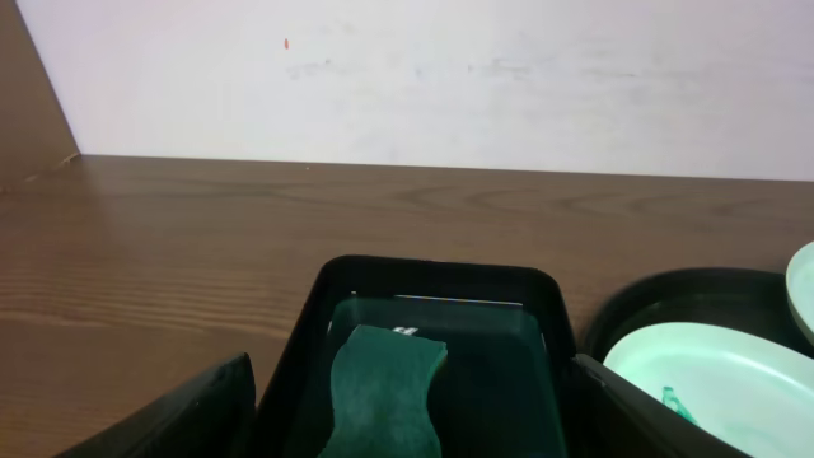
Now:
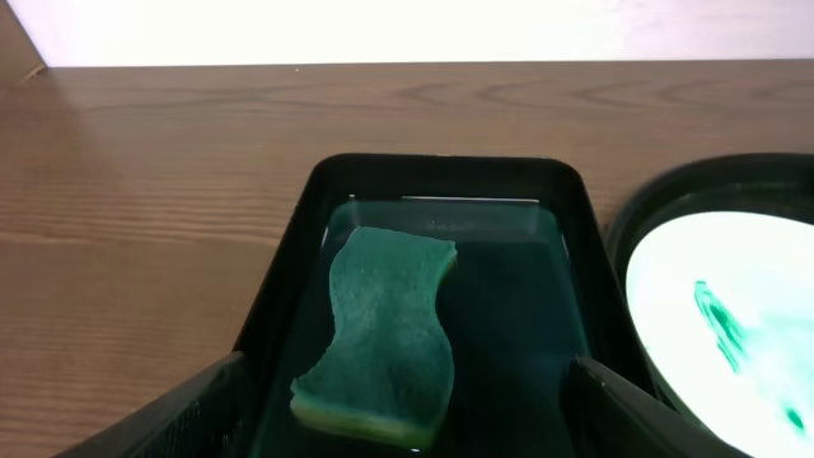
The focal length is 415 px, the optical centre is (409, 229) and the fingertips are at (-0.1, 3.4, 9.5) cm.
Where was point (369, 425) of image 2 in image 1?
out of view
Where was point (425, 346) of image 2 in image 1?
[416, 443]
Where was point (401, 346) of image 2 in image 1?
[395, 443]
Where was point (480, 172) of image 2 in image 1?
[470, 277]
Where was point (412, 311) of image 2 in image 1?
[406, 408]
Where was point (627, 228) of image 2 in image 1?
[602, 333]
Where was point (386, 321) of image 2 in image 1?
[382, 417]
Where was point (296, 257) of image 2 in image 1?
[302, 351]
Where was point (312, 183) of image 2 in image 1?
[319, 282]
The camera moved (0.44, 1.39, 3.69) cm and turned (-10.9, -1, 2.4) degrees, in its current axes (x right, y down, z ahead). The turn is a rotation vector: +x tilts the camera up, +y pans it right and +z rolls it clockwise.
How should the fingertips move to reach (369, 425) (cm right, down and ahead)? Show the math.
Match in image 1: out of view, so can't triangulate
Estimated depth ≈ 17.9 cm
Right of the camera = (x - centre x) × depth / focal length = (369 - 409) × 17.9 / 415 = -1.7 cm
Down from the camera = (y - centre y) × depth / focal length = (425 - 229) × 17.9 / 415 = 8.5 cm
From the fingertips = (right, down, depth) - fingertips = (-1.7, 8.5, 17.9) - (-0.1, 3.4, 9.5) = (-1.6, 5.1, 8.4) cm
Between the fingers? no
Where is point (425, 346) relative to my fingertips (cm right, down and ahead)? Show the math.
Match in image 1: (416, 443)
Lens distortion: small
Corrected for the turn = (416, 443) rotated by (10.9, 1, -2.4) degrees = (429, 351)
Disparity in y = 351 - 346 = 5 px, too small to triangulate
Estimated depth ≈ 20.2 cm
Right of the camera = (x - centre x) × depth / focal length = (425 - 409) × 20.2 / 415 = 0.8 cm
Down from the camera = (y - centre y) × depth / focal length = (346 - 229) × 20.2 / 415 = 5.7 cm
From the fingertips = (right, down, depth) - fingertips = (0.8, 5.7, 20.2) - (-0.1, 3.4, 9.5) = (0.9, 2.3, 10.7) cm
Between the fingers? no
